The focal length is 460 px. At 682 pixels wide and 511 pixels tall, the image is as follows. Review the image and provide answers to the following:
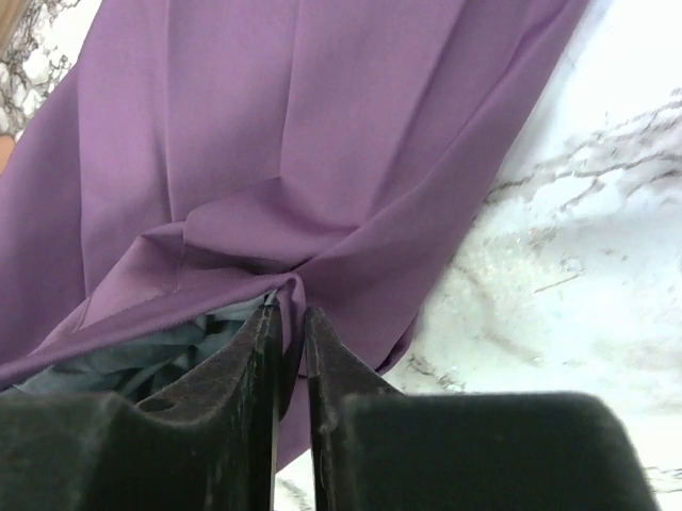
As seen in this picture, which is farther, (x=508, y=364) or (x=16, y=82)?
(x=16, y=82)

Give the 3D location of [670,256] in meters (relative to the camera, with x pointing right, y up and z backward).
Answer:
(0.108, 0.000, -0.158)

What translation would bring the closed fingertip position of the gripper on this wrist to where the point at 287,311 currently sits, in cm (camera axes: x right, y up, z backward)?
(-0.2, 0.2, -0.1)

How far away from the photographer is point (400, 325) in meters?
0.202

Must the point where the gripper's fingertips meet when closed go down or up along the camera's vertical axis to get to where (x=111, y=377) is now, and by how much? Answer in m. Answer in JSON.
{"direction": "down", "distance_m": 0.029}

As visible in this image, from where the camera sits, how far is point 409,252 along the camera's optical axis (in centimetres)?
18.0

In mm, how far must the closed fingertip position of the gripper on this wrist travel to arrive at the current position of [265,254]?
39

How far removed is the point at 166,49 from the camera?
196 millimetres

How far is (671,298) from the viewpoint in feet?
0.531

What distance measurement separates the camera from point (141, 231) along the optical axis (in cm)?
21.1

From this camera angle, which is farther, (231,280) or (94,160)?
(94,160)

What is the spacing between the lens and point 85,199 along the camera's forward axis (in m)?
0.218

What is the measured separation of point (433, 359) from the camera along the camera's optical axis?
0.725ft

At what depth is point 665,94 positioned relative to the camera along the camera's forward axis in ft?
0.478

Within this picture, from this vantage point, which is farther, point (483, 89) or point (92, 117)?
point (92, 117)

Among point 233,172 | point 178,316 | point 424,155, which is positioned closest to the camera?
point 178,316

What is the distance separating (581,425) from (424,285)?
0.162 m

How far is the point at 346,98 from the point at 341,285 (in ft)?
0.237

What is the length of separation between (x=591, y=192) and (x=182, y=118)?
16.4 cm

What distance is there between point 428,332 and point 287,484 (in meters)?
0.179

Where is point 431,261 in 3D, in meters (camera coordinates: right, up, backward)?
(0.035, -0.002, -0.186)

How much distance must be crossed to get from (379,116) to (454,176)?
0.036 metres

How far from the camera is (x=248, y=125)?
0.194m

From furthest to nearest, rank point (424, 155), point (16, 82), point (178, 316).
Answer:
1. point (16, 82)
2. point (424, 155)
3. point (178, 316)

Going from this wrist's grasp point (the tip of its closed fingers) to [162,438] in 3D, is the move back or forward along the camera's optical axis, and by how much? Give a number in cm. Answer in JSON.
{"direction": "back", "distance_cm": 10.6}

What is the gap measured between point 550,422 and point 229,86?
18.9 cm

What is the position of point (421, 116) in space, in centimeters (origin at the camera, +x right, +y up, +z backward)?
(2.9, 5.1, -17.2)
